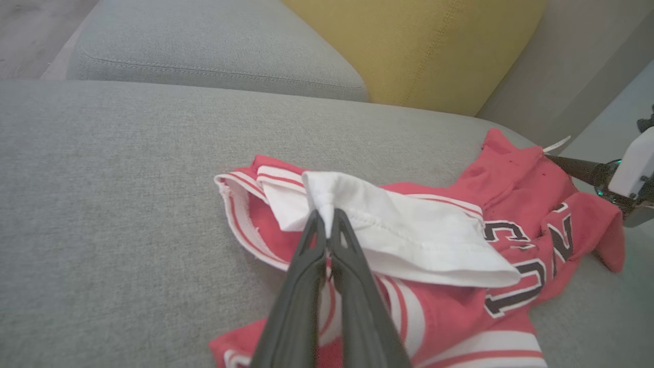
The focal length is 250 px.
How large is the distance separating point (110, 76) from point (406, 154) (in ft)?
1.413

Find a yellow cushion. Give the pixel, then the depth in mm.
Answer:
[419,45], 510 mm

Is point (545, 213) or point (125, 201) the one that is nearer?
point (125, 201)

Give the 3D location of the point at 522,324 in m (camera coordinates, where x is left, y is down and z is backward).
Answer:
(-0.115, 0.077, -0.142)

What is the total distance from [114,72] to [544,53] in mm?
868

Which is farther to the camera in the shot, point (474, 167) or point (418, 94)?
point (418, 94)

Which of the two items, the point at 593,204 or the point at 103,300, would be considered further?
the point at 593,204

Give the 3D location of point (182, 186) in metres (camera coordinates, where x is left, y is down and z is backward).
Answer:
(0.094, -0.005, -0.161)

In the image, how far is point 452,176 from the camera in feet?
0.871

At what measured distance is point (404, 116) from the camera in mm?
372

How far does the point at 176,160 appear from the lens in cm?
17.6

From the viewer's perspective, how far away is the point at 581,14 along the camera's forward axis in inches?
19.54

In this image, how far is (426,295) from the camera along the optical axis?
113mm

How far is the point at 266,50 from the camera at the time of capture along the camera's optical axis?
476mm

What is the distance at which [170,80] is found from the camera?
38.3 cm

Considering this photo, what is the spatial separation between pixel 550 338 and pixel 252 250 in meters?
0.209

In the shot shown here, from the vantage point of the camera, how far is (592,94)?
53.2 centimetres

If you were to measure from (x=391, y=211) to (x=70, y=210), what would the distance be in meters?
0.173

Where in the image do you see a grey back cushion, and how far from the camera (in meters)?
[204,45], 0.419 meters
